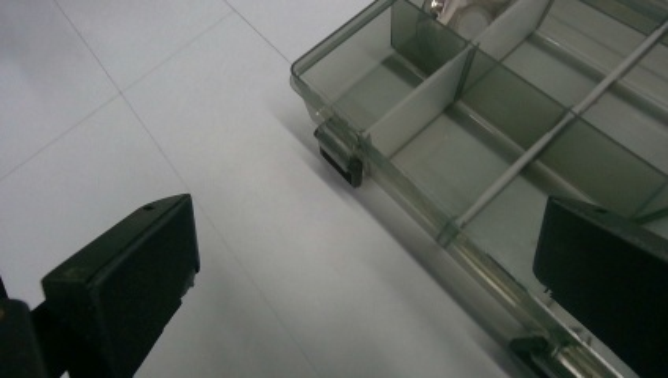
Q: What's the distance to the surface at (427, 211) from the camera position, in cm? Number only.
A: 13.1
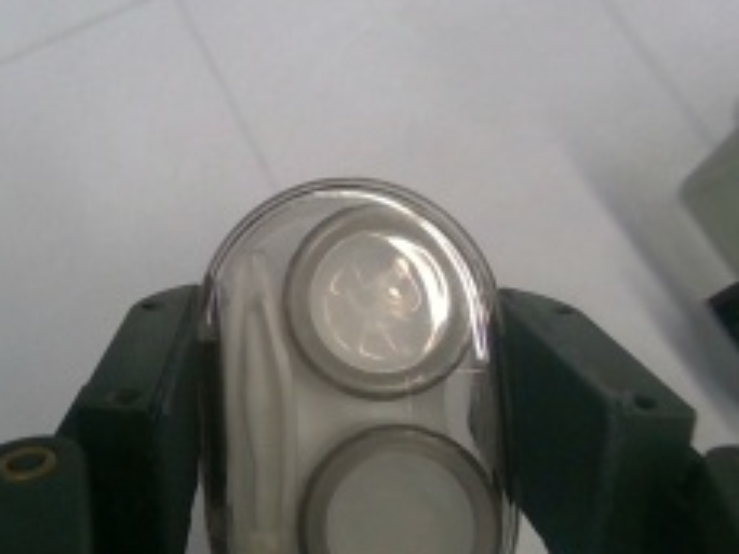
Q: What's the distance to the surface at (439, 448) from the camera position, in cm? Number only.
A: 7.7
